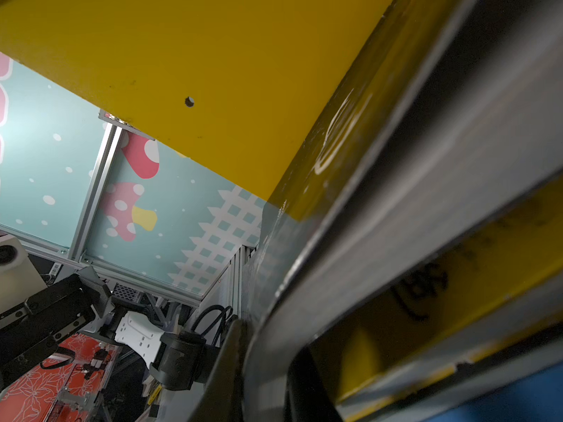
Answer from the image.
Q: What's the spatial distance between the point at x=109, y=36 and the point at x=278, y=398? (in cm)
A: 18.9 cm.
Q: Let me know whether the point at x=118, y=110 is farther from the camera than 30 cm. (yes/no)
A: No.
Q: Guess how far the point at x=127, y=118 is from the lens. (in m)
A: 0.155 m.
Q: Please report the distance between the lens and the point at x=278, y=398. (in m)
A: 0.073 m.
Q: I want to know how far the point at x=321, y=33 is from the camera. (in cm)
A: 14.3 cm.
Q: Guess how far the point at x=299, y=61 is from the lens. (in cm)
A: 14.9 cm.
